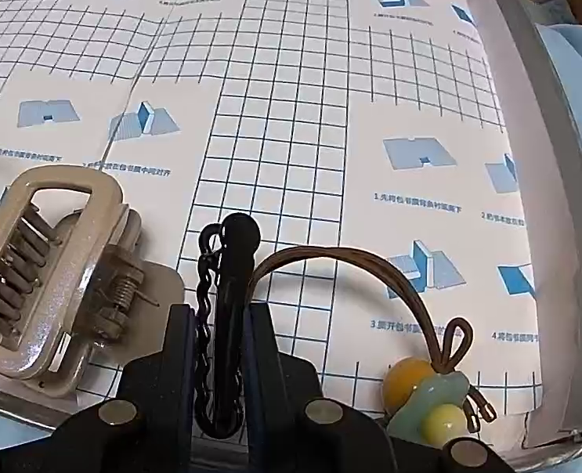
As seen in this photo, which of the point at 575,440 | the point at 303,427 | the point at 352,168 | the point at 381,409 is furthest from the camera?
the point at 352,168

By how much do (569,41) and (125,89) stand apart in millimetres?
268

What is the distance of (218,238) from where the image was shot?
0.14m

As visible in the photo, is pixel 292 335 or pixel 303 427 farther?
pixel 292 335

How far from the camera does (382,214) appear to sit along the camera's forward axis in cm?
15.7

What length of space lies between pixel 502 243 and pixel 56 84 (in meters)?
0.18

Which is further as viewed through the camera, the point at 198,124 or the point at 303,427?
the point at 198,124

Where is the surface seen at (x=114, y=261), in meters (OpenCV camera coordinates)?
(-0.045, 0.007, 0.119)

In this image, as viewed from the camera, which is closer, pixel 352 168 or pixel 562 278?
pixel 562 278

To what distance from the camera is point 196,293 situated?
0.14 m

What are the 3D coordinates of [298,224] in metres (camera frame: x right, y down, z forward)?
(0.002, -0.004, 0.154)

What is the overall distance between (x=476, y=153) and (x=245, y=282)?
0.352 feet

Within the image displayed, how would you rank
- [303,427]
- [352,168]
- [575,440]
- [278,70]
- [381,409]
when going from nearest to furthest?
[303,427] → [575,440] → [381,409] → [352,168] → [278,70]

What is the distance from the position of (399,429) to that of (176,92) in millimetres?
143

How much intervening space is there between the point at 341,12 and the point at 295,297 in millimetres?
144

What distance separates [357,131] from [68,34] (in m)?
0.14

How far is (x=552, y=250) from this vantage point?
147mm

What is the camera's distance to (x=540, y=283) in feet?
0.49

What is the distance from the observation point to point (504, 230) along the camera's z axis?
0.16 metres

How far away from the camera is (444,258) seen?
0.15m

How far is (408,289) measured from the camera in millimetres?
136

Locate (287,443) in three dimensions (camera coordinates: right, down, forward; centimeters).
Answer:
(0.0, 3.4, 7.5)

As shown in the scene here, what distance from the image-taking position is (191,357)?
9.4 cm
